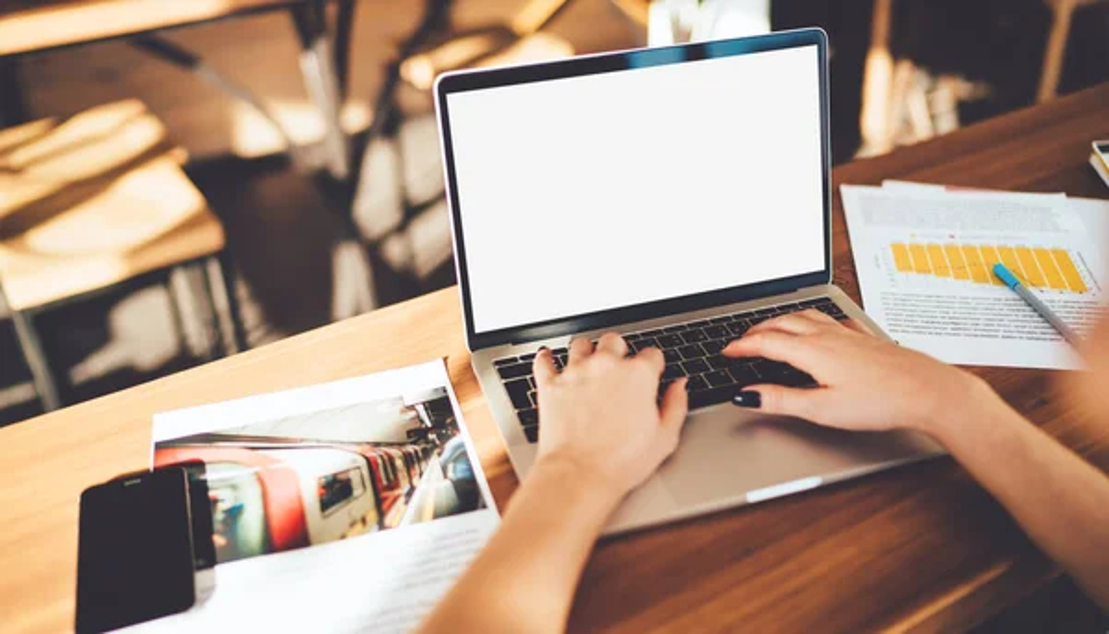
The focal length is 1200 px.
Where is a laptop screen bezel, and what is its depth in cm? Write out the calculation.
Pixel: (631, 65)
Opposite edges: (453, 235), (827, 113)
Size in the image = sqrt((827 - 453)^2 + (235 - 113)^2) = 393 px
Physical size: about 28.7 cm
Depth = focal length * physical size / size in the image = 1200 * 28.7 / 393 = 87.6 cm
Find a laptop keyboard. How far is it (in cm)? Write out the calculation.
Pixel: (679, 361)
Opposite edges: (509, 390), (845, 317)
Size in the image = sqrt((845 - 509)^2 + (390 - 317)^2) = 344 px
Physical size: about 24.7 cm
Depth = focal length * physical size / size in the image = 1200 * 24.7 / 344 = 86.2 cm
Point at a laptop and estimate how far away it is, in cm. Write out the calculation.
Pixel: (657, 244)
Opposite edges: (557, 63), (793, 492)
Size in the image = sqrt((793 - 557)^2 + (492 - 63)^2) = 490 px
Physical size: about 36.0 cm
Depth = focal length * physical size / size in the image = 1200 * 36.0 / 490 = 88.2 cm
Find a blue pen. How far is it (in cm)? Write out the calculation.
Pixel: (1035, 304)
Opposite edges: (995, 265), (1080, 342)
Size in the image = sqrt((1080 - 995)^2 + (342 - 265)^2) = 115 px
Physical size: about 9.2 cm
Depth = focal length * physical size / size in the image = 1200 * 9.2 / 115 = 96.0 cm
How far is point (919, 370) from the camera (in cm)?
78.9
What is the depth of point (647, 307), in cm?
90.8
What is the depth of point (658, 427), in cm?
78.1
